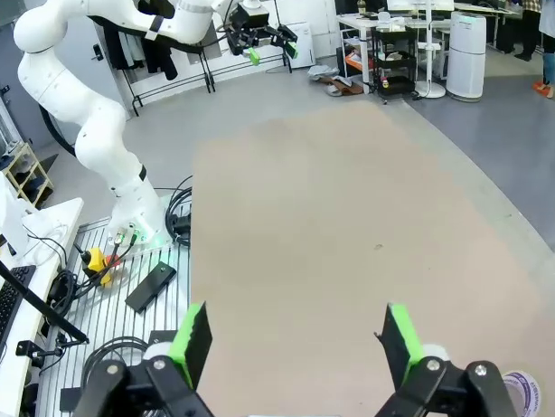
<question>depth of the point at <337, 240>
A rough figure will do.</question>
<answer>It's 60 cm away.</answer>
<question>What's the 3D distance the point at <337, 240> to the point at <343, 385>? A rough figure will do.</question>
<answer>Approximately 28 cm.</answer>
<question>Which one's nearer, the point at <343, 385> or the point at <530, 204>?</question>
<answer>The point at <343, 385>, it seems.</answer>
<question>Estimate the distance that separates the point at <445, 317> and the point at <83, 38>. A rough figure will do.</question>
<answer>Approximately 404 cm.</answer>
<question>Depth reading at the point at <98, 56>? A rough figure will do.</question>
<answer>Somewhere near 304 cm.</answer>
